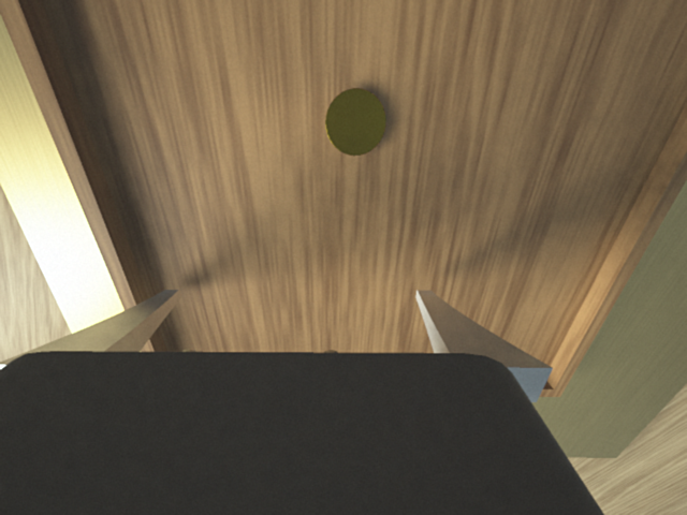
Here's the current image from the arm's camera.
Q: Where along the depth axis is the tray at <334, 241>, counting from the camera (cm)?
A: approx. 11.3 centimetres
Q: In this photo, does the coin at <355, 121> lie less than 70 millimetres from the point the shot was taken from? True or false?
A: false
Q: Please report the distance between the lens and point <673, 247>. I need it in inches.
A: approx. 4.8 inches
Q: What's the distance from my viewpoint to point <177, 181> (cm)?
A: approx. 10.1 centimetres
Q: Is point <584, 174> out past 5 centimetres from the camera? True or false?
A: true
